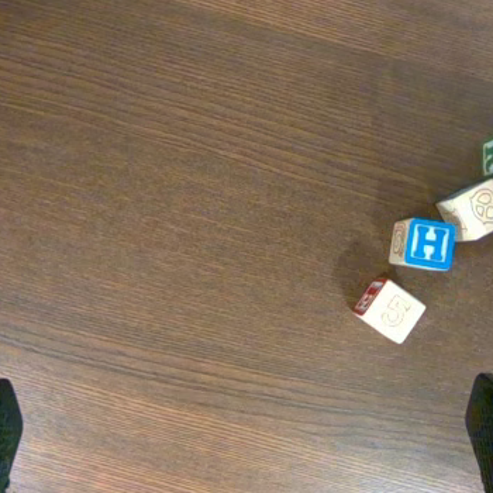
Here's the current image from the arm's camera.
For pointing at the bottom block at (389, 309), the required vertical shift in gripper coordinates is down.
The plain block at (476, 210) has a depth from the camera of 29.4 centimeters.
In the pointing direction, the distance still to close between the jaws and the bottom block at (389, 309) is 17.3 centimeters.
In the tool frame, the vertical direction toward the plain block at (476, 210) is down.
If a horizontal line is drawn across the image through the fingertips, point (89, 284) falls above it.
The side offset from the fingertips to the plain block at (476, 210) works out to 14.8 centimeters right.
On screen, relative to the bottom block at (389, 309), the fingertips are lower.
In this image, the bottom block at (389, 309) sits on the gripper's right.
